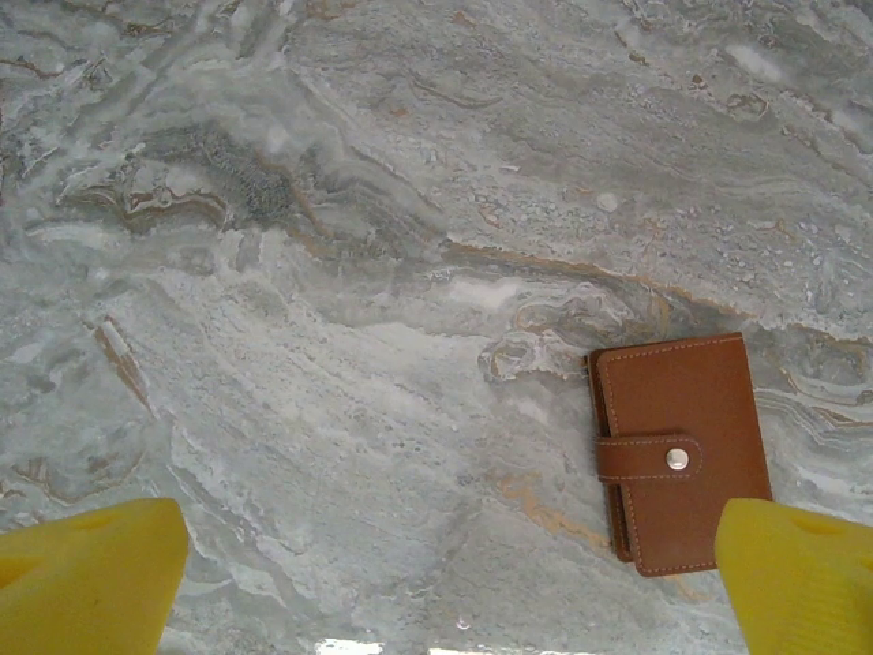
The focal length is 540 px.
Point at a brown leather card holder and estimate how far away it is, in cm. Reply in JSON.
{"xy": [679, 450], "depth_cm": 24.2}
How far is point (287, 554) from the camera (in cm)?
26.2
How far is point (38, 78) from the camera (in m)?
0.285
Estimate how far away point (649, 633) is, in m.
0.260
